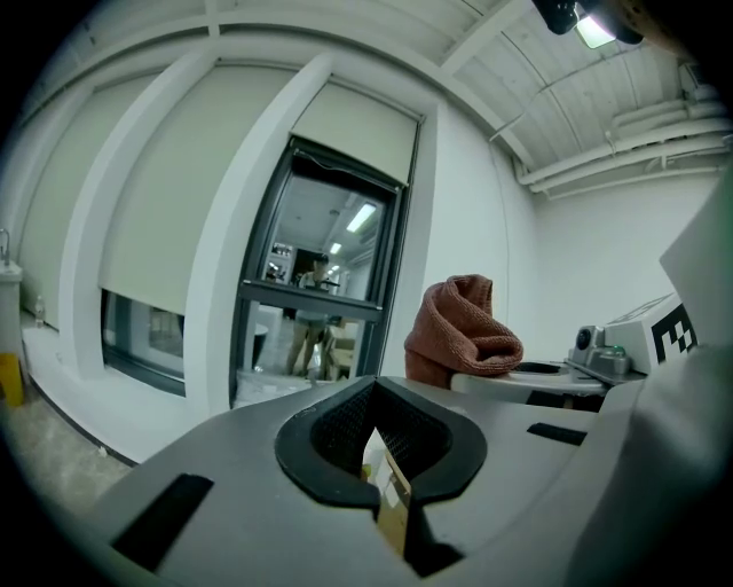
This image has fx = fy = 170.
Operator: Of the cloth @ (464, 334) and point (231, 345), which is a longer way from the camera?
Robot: Point (231, 345) is the more distant one.
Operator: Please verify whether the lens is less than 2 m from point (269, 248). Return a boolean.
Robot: true
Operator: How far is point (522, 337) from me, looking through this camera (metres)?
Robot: 1.081 m, roughly.
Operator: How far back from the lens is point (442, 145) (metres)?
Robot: The camera is 0.802 m from point (442, 145).
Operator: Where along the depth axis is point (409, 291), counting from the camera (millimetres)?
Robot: About 815 mm.
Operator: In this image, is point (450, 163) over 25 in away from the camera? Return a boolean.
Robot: true
